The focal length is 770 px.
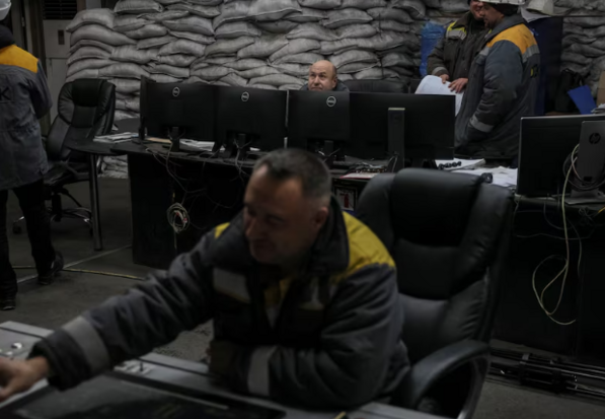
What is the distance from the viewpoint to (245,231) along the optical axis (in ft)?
5.23

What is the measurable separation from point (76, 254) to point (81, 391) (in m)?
3.56

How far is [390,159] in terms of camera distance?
362cm

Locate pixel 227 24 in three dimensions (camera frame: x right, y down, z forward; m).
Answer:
(-0.64, -1.57, 6.56)

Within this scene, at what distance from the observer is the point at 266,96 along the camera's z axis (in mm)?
3986

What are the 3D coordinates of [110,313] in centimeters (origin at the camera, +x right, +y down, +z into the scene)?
(-39, 22, 158)

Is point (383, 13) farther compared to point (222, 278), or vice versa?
point (383, 13)

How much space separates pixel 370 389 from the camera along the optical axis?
60.7 inches

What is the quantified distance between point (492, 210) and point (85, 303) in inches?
107

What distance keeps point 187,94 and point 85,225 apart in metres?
1.86

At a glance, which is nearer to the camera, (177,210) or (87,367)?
(87,367)

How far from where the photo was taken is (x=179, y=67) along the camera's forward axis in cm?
688

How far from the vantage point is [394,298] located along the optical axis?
1.65 metres

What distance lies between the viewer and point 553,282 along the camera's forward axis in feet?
11.2

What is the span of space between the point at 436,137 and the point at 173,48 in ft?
12.5

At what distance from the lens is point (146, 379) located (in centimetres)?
161

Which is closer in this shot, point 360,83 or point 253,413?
point 253,413

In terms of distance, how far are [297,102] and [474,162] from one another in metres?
0.95

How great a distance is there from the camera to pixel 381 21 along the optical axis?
6.25 metres

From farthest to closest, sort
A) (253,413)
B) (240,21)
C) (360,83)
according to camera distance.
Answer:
(240,21), (360,83), (253,413)

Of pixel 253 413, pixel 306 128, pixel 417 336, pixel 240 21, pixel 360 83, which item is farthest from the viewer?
pixel 240 21

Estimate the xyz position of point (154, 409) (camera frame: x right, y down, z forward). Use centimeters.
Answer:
(-28, 38, 147)

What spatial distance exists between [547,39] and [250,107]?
8.83ft
